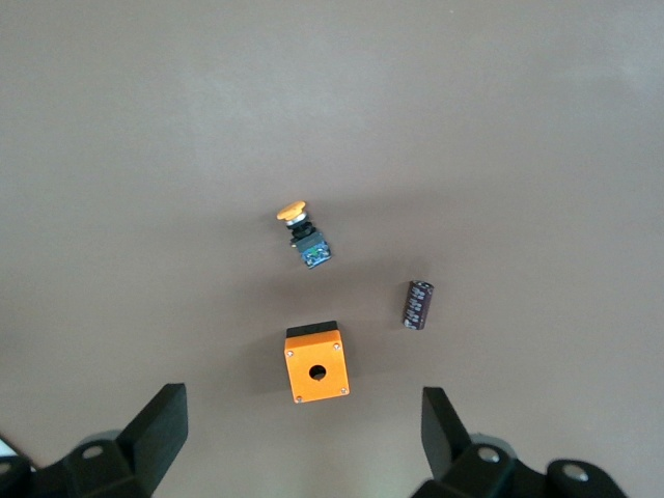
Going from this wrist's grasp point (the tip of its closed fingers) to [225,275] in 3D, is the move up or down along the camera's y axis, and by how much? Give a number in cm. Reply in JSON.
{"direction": "up", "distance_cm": 2.7}

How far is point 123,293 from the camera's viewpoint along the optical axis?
0.523 m

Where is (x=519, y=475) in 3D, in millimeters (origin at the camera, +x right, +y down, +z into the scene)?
(48, 58, 102)

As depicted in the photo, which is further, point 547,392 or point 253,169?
point 547,392

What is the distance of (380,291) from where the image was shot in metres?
0.553

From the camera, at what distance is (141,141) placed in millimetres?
480

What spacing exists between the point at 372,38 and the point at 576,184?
0.331m

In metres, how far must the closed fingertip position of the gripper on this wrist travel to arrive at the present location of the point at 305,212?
0.355

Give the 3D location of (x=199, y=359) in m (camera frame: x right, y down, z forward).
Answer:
(-0.187, 0.151, 0.555)

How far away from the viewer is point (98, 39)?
451 millimetres

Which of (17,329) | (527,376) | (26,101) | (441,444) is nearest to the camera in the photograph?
(441,444)

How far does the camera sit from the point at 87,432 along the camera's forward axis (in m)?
0.568

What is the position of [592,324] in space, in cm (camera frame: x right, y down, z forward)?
(38.6, 11.0, 59.4)

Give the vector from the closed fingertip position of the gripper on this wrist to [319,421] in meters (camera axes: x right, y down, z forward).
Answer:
(-0.012, 0.195, 0.431)

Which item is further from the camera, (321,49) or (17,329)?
(17,329)

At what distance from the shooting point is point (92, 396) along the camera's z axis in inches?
21.86

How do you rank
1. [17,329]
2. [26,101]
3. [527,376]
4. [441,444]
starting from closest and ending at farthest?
1. [441,444]
2. [26,101]
3. [17,329]
4. [527,376]

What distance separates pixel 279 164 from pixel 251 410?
35.3cm

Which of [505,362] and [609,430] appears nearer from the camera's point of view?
[505,362]

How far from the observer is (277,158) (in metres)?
0.499

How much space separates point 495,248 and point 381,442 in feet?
1.112

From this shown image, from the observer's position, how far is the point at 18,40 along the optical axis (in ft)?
1.458

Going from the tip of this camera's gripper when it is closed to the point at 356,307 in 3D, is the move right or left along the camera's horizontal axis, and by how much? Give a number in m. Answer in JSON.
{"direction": "right", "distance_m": 0.041}

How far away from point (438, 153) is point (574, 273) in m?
0.270

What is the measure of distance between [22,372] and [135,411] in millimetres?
155

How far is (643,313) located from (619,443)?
0.228 metres

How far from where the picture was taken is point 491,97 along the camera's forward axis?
0.502 meters
